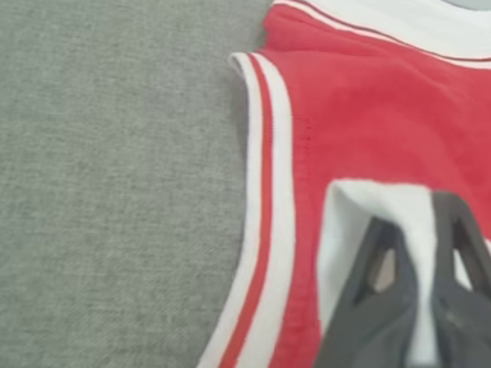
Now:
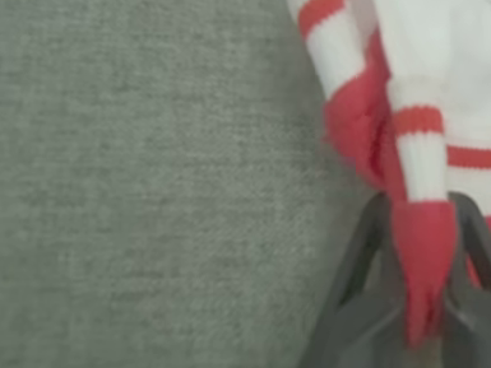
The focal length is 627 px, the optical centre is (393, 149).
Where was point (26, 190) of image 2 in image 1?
out of view
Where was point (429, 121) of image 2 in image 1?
out of view
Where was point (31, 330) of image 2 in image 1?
out of view
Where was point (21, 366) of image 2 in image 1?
out of view
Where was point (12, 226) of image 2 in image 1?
out of view
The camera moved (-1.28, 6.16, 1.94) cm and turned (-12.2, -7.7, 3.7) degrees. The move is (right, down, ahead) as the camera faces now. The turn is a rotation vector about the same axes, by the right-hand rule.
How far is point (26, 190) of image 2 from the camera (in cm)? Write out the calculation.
Same point in image 1: out of view, so can't triangulate
Depth by eye ≈ 9.6 cm
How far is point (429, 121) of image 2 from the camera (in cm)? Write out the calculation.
Same point in image 1: out of view, so can't triangulate
Depth by eye ≈ 9.1 cm
